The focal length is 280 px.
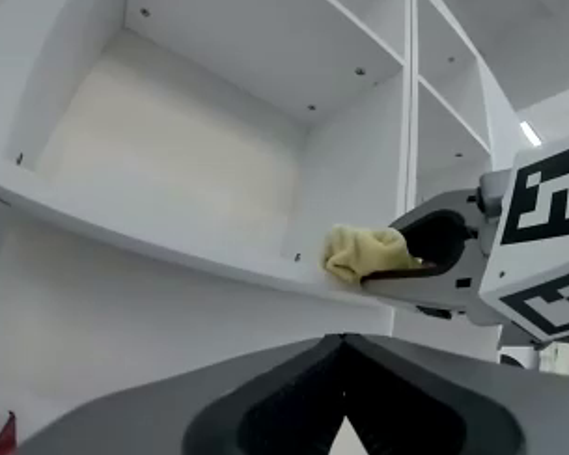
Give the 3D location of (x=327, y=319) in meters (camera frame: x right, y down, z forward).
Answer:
(0.077, 0.174, 0.518)

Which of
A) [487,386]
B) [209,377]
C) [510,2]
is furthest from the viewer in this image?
[510,2]

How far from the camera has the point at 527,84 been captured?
284.5 cm

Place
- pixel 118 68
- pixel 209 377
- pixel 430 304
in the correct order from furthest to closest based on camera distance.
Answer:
pixel 118 68 > pixel 430 304 > pixel 209 377

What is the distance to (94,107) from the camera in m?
0.36

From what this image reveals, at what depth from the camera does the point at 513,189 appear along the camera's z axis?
0.12 m

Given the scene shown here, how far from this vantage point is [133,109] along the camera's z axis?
38.5 cm

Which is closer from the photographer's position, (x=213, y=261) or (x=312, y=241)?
(x=213, y=261)

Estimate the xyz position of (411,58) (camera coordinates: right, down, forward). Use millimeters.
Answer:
(183, -251, 343)

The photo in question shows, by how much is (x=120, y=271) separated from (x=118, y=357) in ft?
0.38

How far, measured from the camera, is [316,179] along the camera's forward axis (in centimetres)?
44.9

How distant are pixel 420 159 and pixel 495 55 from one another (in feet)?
14.02

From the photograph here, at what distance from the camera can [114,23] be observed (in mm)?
336

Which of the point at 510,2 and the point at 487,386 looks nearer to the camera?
the point at 487,386

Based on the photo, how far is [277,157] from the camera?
0.49 meters

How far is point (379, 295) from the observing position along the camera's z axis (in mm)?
206

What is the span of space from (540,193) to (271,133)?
1.473 ft

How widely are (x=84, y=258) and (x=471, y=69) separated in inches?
34.03

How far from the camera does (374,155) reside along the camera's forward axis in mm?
338

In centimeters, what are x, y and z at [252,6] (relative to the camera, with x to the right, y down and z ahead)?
(-5.1, -28.0, 30.0)

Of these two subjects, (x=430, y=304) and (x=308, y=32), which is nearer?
(x=430, y=304)

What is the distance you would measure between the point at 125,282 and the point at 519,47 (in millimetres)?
4809

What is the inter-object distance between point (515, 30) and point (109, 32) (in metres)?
4.72
